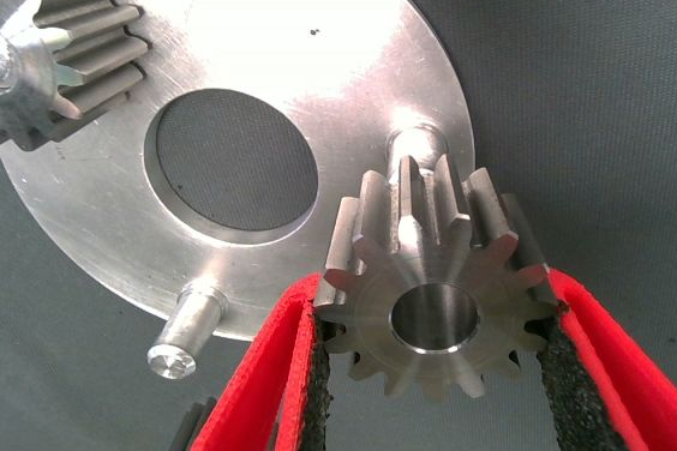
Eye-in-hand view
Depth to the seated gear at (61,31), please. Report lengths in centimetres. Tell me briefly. Measured from the camera, the seated gear at (61,31) is 8.5 centimeters away.
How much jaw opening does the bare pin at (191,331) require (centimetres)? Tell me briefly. In reality, the bare pin at (191,331) is 1.3 centimeters wide.
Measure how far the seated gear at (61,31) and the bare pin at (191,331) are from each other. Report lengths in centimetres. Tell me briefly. Between the seated gear at (61,31) and the bare pin at (191,331), the distance is 9.1 centimeters.
